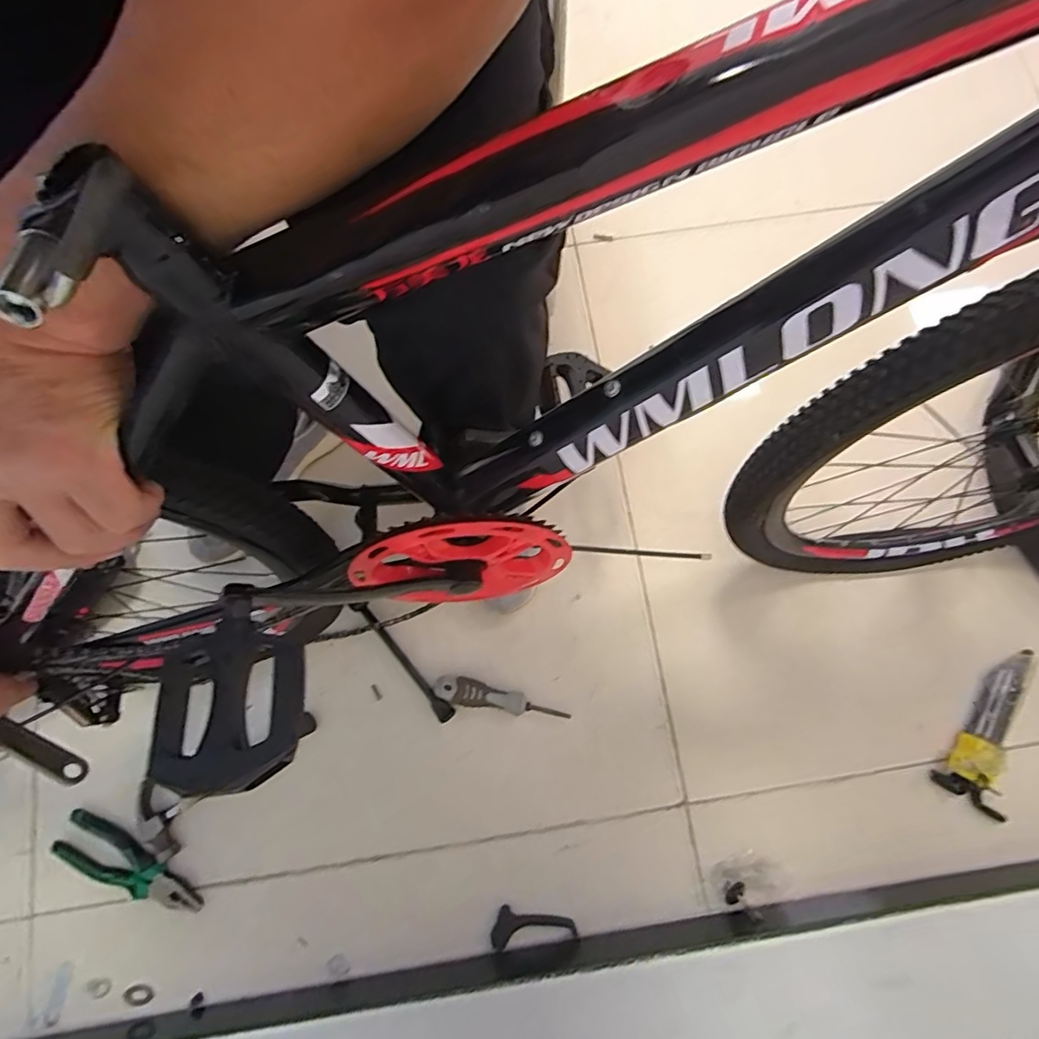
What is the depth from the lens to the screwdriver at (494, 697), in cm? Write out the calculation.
Opposite edges: (435, 692), (570, 714)
True size parallel to the image plane ≈ 17.0 cm
Size in pixels = √((570 − 435)² + (714 − 692)²) = 137 px
Focal length ≈ 540 px
Depth = focal length × true size ÷ size in pixels = 540 × 17.0 ÷ 137 = 67.0 cm
